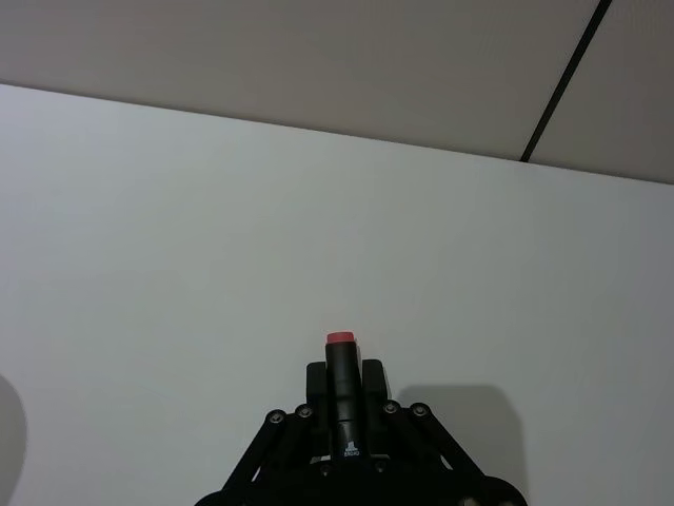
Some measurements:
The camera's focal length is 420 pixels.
The point at (566, 150) has a depth from the camera of 24.2cm.
The point at (85, 396) has a depth from the camera of 17.8cm.
The point at (540, 190) has a depth from the camera of 23.6cm.
The point at (436, 19) has a depth from the camera of 19.6cm.
The point at (195, 347) has a depth from the camera of 19.0cm.
The point at (254, 372) has a depth from the camera of 18.4cm.
